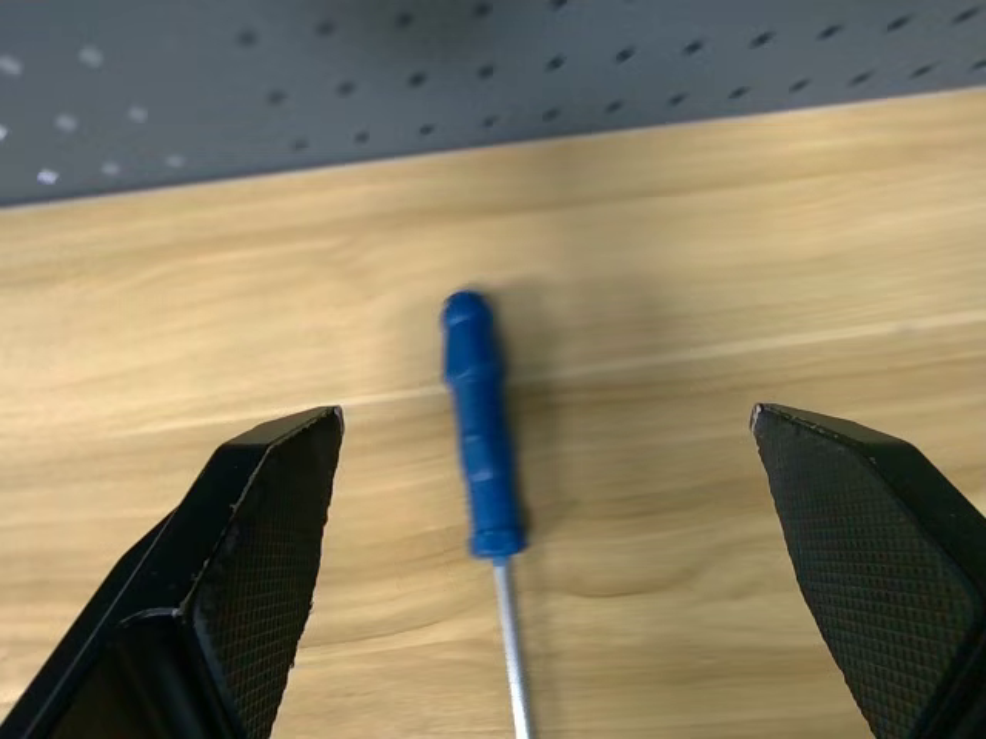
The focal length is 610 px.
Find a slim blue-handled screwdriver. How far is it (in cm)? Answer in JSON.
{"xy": [473, 362], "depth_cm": 20.3}
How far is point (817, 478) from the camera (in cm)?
8.5
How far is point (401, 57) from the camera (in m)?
0.206
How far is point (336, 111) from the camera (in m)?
0.227
